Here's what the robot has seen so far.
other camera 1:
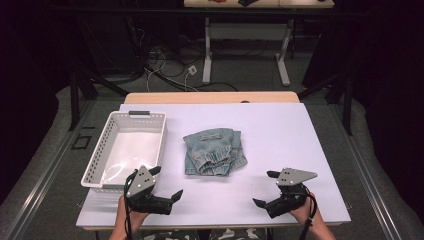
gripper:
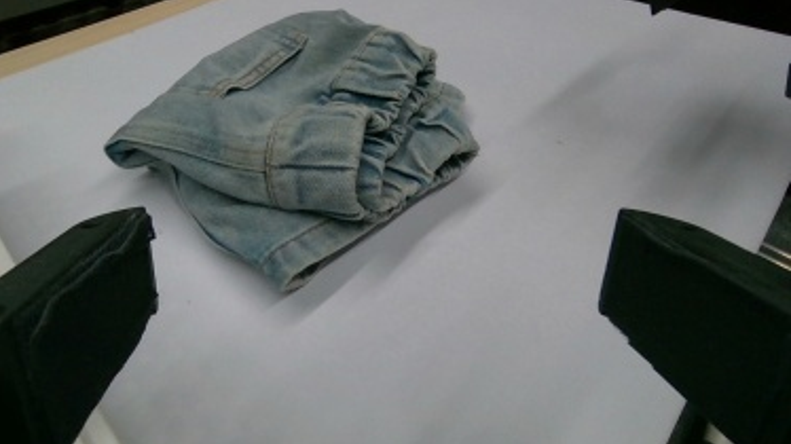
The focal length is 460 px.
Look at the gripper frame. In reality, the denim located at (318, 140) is 160mm wide.
